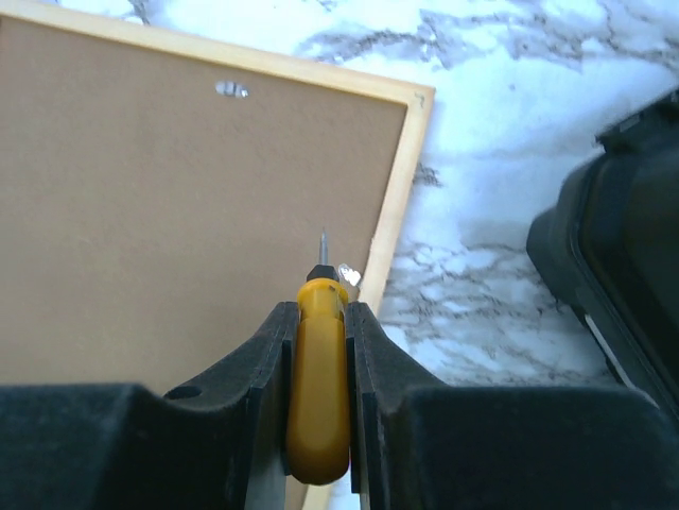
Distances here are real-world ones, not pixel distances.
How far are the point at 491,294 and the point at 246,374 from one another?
229mm

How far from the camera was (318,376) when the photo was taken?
107mm

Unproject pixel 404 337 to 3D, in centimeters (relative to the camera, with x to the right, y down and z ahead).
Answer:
(4.2, 5.4, 28.2)

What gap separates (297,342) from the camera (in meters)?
0.12

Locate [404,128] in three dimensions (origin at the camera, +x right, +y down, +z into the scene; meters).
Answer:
(0.041, -0.086, 0.276)

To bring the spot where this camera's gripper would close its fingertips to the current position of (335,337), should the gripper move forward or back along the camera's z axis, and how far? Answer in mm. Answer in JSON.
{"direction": "back", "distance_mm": 26}

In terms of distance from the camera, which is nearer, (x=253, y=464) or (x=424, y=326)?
(x=253, y=464)

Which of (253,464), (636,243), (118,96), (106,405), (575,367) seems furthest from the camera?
(118,96)

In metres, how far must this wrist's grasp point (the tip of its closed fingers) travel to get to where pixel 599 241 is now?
0.11

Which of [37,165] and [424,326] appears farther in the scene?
[37,165]

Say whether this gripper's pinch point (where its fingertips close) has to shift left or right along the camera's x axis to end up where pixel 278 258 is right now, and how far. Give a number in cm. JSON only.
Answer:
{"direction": "left", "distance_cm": 3.7}

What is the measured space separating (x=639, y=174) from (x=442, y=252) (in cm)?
13.9

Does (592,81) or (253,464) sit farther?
(592,81)

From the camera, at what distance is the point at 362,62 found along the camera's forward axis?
0.949ft

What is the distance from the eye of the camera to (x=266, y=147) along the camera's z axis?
0.28 meters

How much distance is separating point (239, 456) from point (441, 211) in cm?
24.6

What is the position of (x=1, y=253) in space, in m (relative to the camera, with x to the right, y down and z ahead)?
(-0.252, -0.003, 0.304)

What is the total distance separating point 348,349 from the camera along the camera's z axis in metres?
0.12

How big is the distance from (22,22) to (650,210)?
1.361 feet

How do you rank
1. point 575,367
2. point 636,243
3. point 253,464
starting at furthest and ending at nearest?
1. point 575,367
2. point 636,243
3. point 253,464

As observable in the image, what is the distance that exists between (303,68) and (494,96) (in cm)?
13.2

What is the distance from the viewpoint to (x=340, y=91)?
0.28 metres

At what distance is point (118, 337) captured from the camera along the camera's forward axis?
0.29 m

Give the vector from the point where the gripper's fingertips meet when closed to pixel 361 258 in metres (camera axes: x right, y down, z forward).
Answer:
(0.018, -0.019, 0.126)

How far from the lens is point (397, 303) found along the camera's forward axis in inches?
11.14

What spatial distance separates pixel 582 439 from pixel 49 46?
40.0 cm

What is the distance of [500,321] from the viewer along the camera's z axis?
0.910 ft
